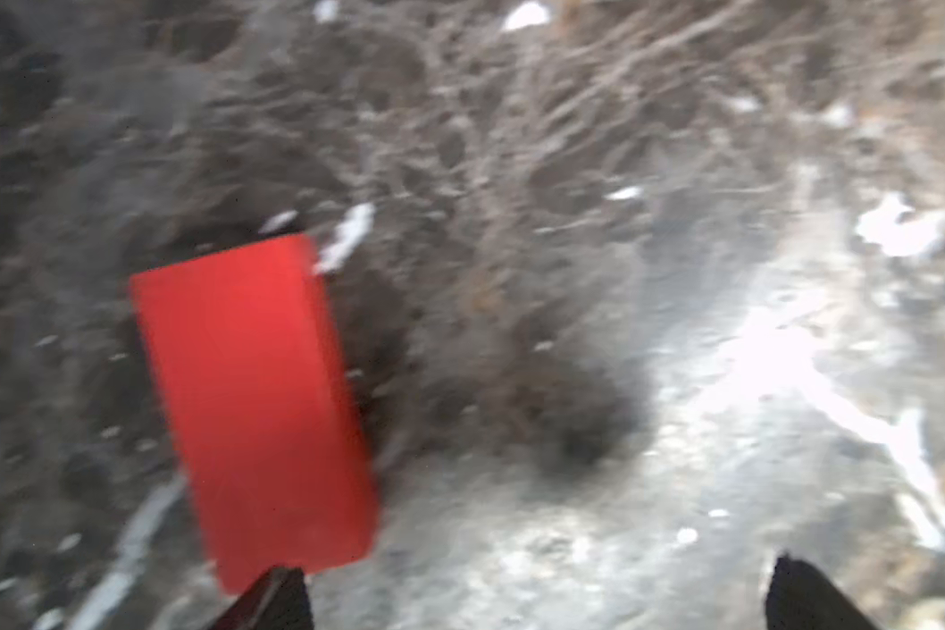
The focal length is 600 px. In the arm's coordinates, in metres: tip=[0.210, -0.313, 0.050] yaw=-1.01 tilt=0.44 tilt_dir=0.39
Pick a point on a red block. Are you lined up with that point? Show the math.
Red block: at (237, 325)
Where the gripper would land: (516, 488)
Gap right in the image ≈ -0.052 m
Gap up in the image ≈ 0.037 m
Image right, in the arm's axes = (cos(yaw), sin(yaw)) = (cos(-1.01), sin(-1.01)) = (0.532, -0.847)
Image up, in the arm's axes = (-sin(yaw), cos(yaw)) = (0.847, 0.532)
Move = gap right × image right + gap up × image up = -0.052 × (0.532, -0.847) + 0.037 × (0.847, 0.532) = (0.004, 0.064) m
Target = tip + move = (0.210, -0.313) + (0.004, 0.064) = (0.214, -0.249) m
Distance to move = √(0.004² + 0.064²) = 0.064 m
Lined up (within 0.02 m)? 0.064 ≥ 0.02, so no
